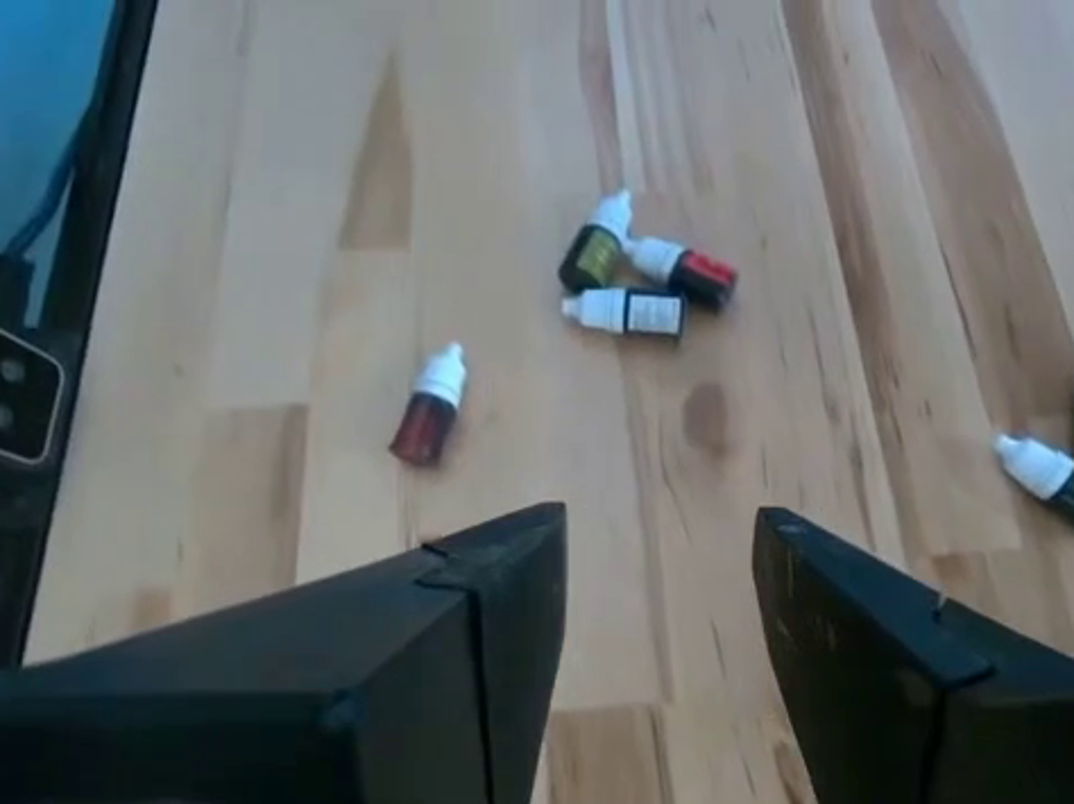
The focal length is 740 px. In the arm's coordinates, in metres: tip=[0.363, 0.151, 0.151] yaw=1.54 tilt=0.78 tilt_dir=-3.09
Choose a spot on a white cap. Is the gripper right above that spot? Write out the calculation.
White cap: at (1036, 465)
Where the gripper would land: (669, 649)
Gap right in the picture ≈ 0.130 m
Gap up in the picture ≈ 0.060 m
Picture right, in the arm's axes = (cos(yaw), sin(yaw)) = (cos(1.54), sin(1.54)) = (0.031, 1.000)
Picture up, in the arm's axes = (-sin(yaw), cos(yaw)) = (-1.000, 0.031)
Move = gap right · picture right + gap up · picture up = 0.130 · (0.031, 1.000) + 0.060 · (-1.000, 0.031) = (-0.056, 0.132) m
Target = tip + move = (0.363, 0.151) + (-0.056, 0.132) = (0.307, 0.283) m
Distance to move = √((-0.056)² + 0.132²) = 0.143 m
Lined up (within 0.02 m)? 0.143 ≥ 0.02, so no
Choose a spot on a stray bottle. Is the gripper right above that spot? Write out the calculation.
Stray bottle: at (429, 420)
Where the gripper would land: (669, 649)
Gap right in the picture ≈ -0.084 m
Gap up in the picture ≈ 0.077 m
Picture right, in the arm's axes = (cos(yaw), sin(yaw)) = (cos(1.54), sin(1.54)) = (0.031, 1.000)
Picture up, in the arm's axes = (-sin(yaw), cos(yaw)) = (-1.000, 0.031)
Move = gap right · picture right + gap up · picture up = -0.084 · (0.031, 1.000) + 0.077 · (-1.000, 0.031) = (-0.080, -0.082) m
Target = tip + move = (0.363, 0.151) + (-0.080, -0.082) = (0.283, 0.069) m
Distance to move = √((-0.080)² + (-0.082)²) = 0.115 m
Lined up (within 0.02 m)? 0.115 ≥ 0.02, so no
